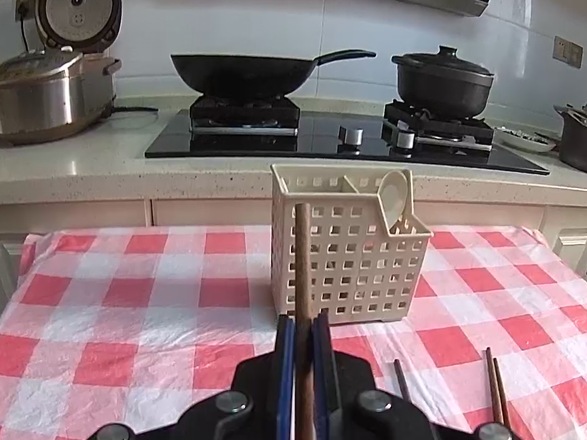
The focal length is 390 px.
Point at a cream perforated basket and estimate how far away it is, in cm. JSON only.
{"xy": [366, 268], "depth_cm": 36.7}
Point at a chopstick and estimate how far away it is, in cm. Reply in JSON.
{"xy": [501, 412], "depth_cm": 28.8}
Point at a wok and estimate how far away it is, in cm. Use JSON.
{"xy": [213, 73], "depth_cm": 67.8}
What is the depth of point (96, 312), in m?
0.377
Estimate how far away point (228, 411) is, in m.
0.071
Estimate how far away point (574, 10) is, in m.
1.060
